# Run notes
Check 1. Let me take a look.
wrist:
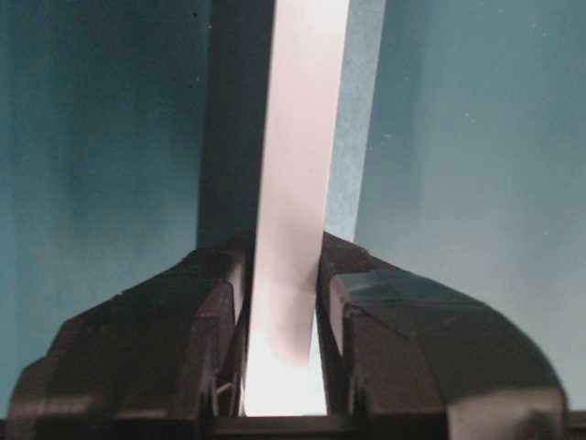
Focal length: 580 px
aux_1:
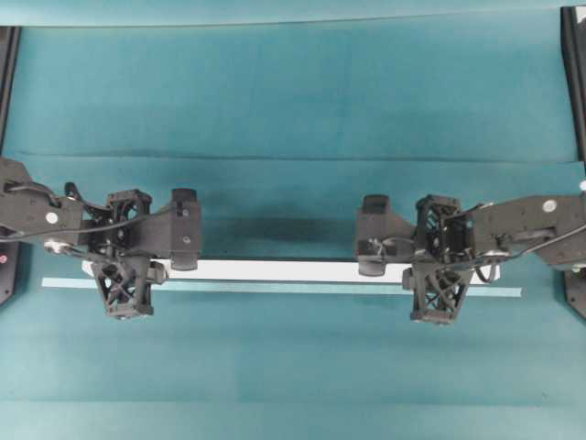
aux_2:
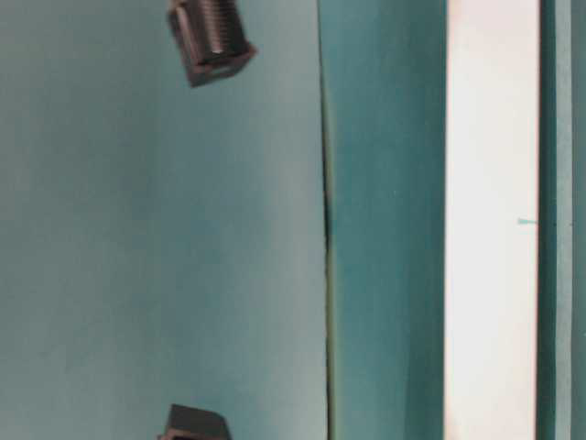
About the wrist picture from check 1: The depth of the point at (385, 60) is 6.5 inches.
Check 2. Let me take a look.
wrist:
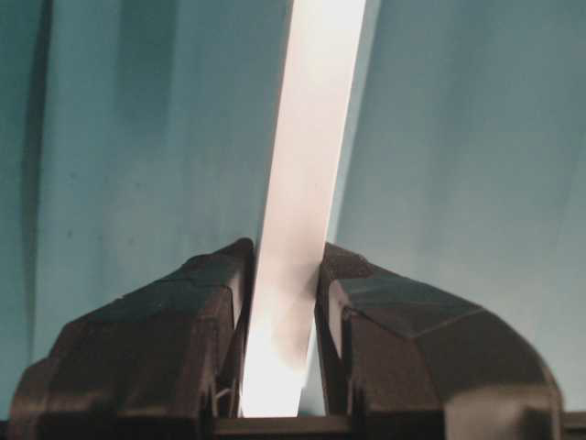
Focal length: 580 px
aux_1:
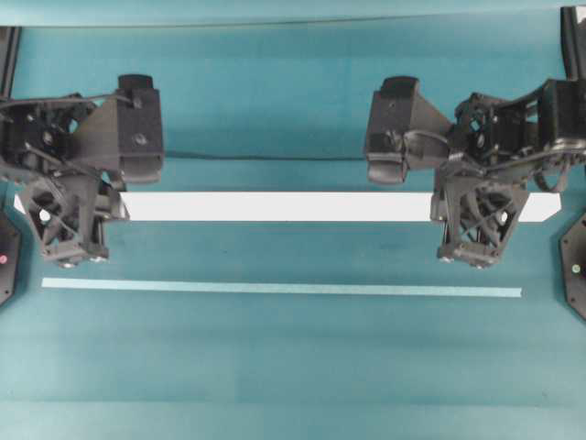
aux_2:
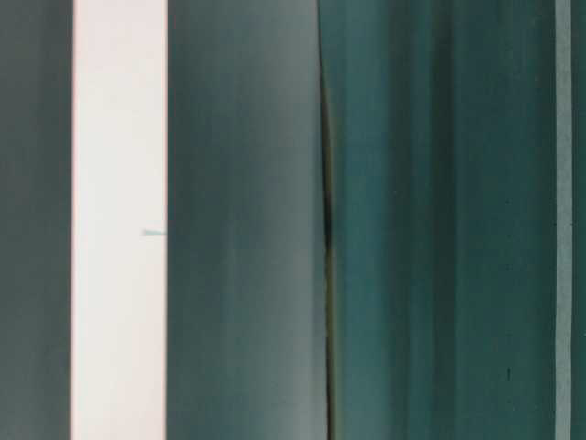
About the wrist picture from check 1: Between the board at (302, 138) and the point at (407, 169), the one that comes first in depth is the board at (302, 138).
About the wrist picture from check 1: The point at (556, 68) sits 6.6 inches from the camera.
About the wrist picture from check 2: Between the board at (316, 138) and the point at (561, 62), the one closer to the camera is the board at (316, 138).
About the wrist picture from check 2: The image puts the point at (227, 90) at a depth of 14.3 inches.
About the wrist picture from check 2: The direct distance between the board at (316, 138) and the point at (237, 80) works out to 9.7 inches.
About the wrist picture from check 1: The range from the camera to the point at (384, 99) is 6.6 inches.
